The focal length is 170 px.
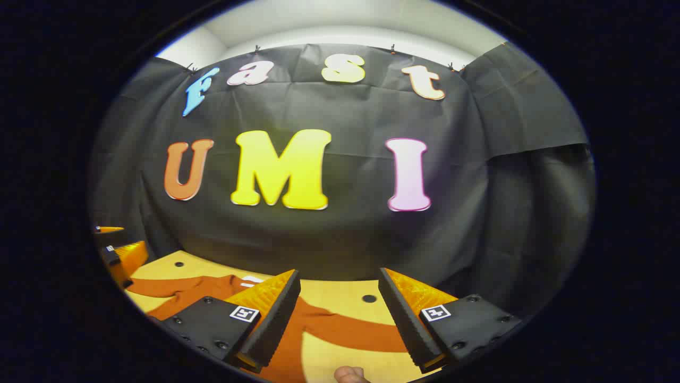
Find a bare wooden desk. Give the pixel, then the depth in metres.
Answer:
(340, 292), 0.520 metres

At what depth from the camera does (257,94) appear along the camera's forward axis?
1.785 feet

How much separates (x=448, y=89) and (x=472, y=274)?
106.2 cm

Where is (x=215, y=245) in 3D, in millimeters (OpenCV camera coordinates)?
(-565, 255, 591)

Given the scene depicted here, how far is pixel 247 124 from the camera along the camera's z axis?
1.819 ft

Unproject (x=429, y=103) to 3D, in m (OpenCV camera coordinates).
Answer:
(0.405, -0.474, 0.596)

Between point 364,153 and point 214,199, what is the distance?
636 mm

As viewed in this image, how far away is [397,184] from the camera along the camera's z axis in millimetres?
589

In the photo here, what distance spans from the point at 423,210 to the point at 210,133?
97.4 cm

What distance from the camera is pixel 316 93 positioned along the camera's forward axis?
0.57 m

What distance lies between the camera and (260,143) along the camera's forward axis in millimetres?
565

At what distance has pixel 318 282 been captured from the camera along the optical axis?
23.58 inches

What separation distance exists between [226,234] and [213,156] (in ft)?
1.24

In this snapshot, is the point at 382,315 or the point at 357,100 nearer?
the point at 382,315

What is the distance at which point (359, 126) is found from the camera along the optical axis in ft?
1.90

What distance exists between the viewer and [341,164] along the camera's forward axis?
0.58 m

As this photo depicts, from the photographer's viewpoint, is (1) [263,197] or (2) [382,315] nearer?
(2) [382,315]
